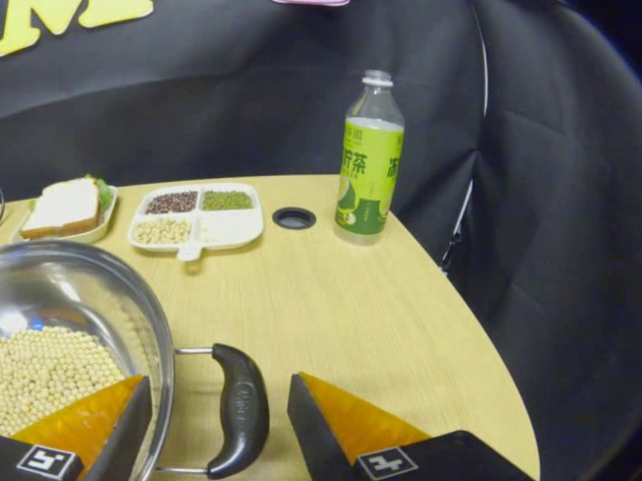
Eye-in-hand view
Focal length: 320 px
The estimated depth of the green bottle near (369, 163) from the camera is 12.0 inches.
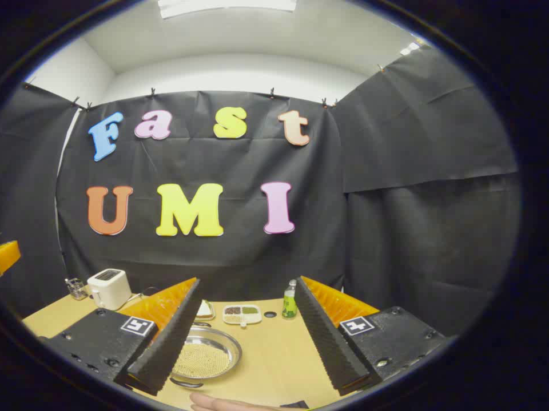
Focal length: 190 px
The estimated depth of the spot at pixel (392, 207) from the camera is 29.1 inches.
